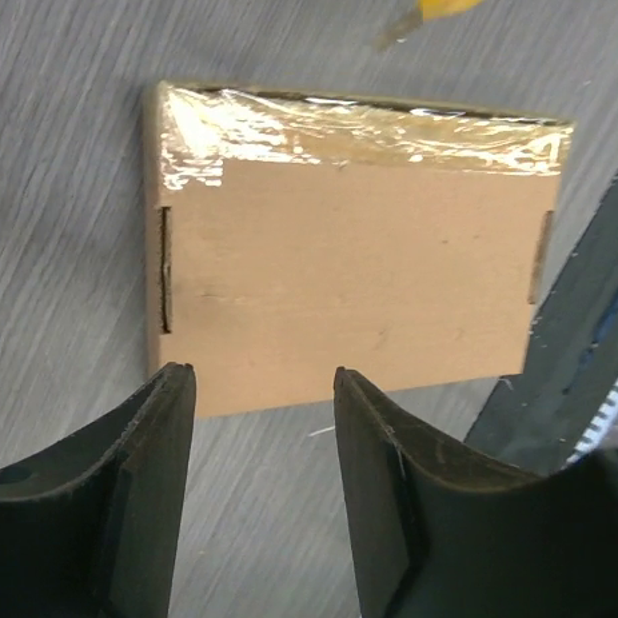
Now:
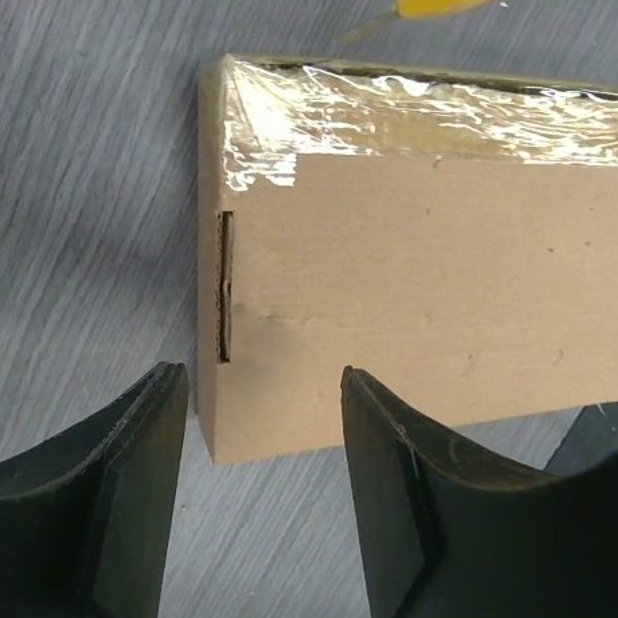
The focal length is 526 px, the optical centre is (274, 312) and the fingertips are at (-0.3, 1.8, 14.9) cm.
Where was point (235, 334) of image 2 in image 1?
[175, 310]
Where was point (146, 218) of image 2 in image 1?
[100, 214]
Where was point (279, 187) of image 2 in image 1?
[209, 187]
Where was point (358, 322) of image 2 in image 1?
[280, 301]
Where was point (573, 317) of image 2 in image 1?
[469, 299]
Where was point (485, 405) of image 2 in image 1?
[396, 375]
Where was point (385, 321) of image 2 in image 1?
[304, 300]
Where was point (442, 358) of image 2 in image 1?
[356, 333]
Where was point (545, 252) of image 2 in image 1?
[440, 244]
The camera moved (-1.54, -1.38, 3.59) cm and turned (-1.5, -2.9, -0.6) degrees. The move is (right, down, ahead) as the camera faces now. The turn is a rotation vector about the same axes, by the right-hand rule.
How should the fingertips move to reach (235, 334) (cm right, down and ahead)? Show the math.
Match in image 1: (175, 310)
Lens distortion: small
Without the rotation = (175, 310) rotated by (1.5, 2.9, 0.6) degrees = (202, 295)
Disparity in y = 295 − 334 = -39 px
Pixels from centre = 295 − 312 = -17 px
Depth = (focal length × move down − pixels from centre × move ahead) / disparity = (526 × (-1.38) − (-17) × 3.59) / (-39) = (-725.88 − (-61.03)) / (-39) = -664.85 / (-39) = 17.0 cm
Right of the camera = (x − centre x) × depth / focal length = (235 − 274) × 17.0 / 526 = -1.3 cm
Down from the camera = (y − centre y) × depth / focal length = (334 − 312) × 17.0 / 526 = 0.7 cm
Offset = (right, down, depth) − fingertips = (-1.3, 0.7, 17.0) − (-0.3, 1.8, 14.9) = (-1.0, -1.1, 2.1) cm
Between the fingers? no
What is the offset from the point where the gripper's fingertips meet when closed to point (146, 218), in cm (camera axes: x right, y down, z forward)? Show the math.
Match in image 1: (100, 214)
Lens distortion: small
Without the rotation = (100, 214) rotated by (1.5, 2.9, 0.6) degrees = (129, 200)
Disparity in y = 200 − 218 = -18 px
Pixels from centre = 200 − 312 = -112 px
Depth = (focal length × move down − pixels from centre × move ahead) / disparity = (526 × (-1.38) − (-112) × 3.59) / (-18) = (-725.88 − (-402.08)) / (-18) = -323.8 / (-18) = 18.0 cm
Right of the camera = (x − centre x) × depth / focal length = (146 − 274) × 18.0 / 526 = -4.4 cm
Down from the camera = (y − centre y) × depth / focal length = (218 − 312) × 18.0 / 526 = -3.2 cm
Offset = (right, down, depth) − fingertips = (-4.4, -3.2, 18.0) − (-0.3, 1.8, 14.9) = (-4.1, -5.0, 3.1) cm
Between the fingers? no
